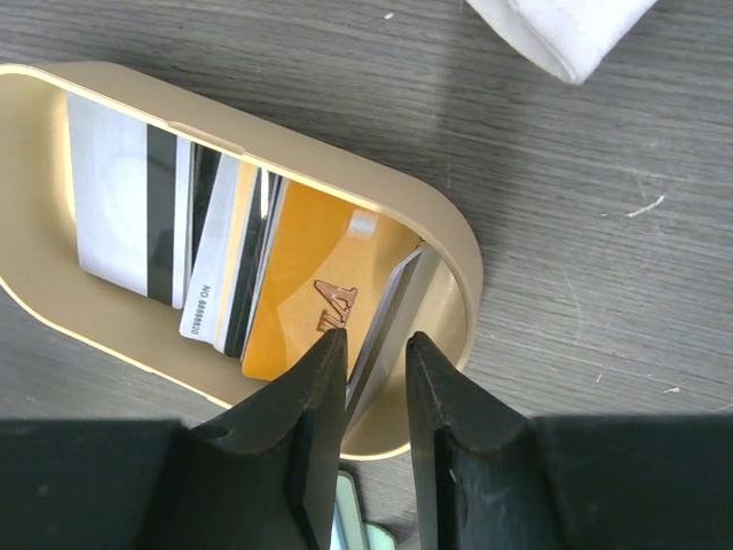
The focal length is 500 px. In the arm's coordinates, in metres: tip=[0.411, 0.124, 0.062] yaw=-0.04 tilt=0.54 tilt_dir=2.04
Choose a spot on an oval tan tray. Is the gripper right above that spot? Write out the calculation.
Oval tan tray: pixel (9, 125)
Where the gripper would land: (390, 312)
Gap right in the image ~ -0.143 m
Gap up in the image ~ 0.057 m
Image right, in the arm's axes = (cos(yaw), sin(yaw)) = (cos(-0.04), sin(-0.04)) = (0.999, -0.040)
Image up, in the arm's axes = (-sin(yaw), cos(yaw)) = (0.040, 0.999)
Move = gap right * image right + gap up * image up = -0.143 * (0.999, -0.040) + 0.057 * (0.040, 0.999) = (-0.141, 0.063) m
Goal = tip + move = (0.411, 0.124) + (-0.141, 0.063) = (0.270, 0.187) m
Distance to move = sqrt((-0.141)**2 + 0.063**2) = 0.154 m
Lined up (within 0.02 m)? 0.154 >= 0.02, so no
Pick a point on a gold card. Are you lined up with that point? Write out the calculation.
Gold card: pixel (340, 246)
Where the gripper would land: (390, 312)
Gap right in the image ~ -0.018 m
Gap up in the image ~ 0.021 m
Image right, in the arm's axes = (cos(yaw), sin(yaw)) = (cos(-0.04), sin(-0.04)) = (0.999, -0.040)
Image up, in the arm's axes = (-sin(yaw), cos(yaw)) = (0.040, 0.999)
Move = gap right * image right + gap up * image up = -0.018 * (0.999, -0.040) + 0.021 * (0.040, 0.999) = (-0.017, 0.022) m
Goal = tip + move = (0.411, 0.124) + (-0.017, 0.022) = (0.394, 0.146) m
Distance to move = sqrt((-0.017)**2 + 0.022**2) = 0.028 m
Lined up (within 0.02 m)? 0.028 >= 0.02, so no
